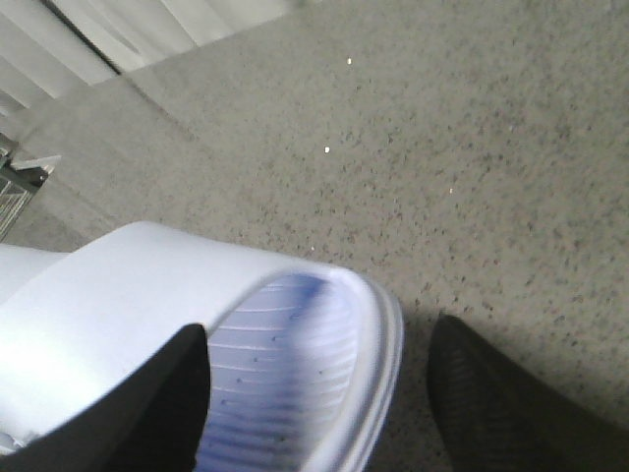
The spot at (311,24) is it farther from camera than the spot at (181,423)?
yep

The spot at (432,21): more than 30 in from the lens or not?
nope

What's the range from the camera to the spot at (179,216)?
18.4 in

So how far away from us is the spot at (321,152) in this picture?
15.5 in

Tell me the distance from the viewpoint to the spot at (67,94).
39.2 in

